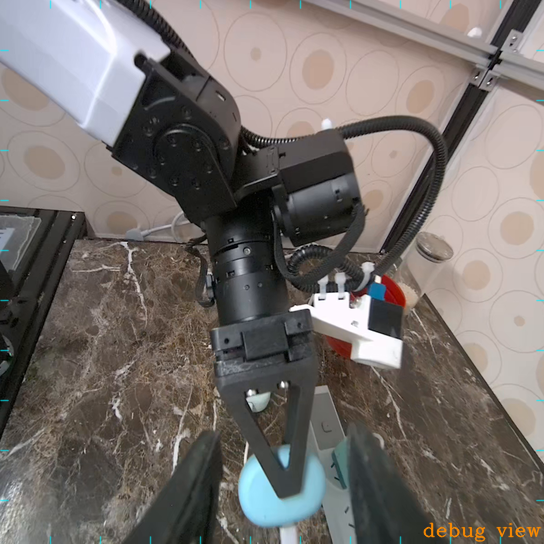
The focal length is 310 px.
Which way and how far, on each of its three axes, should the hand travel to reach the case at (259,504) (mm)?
left 16; down 123; forward 48

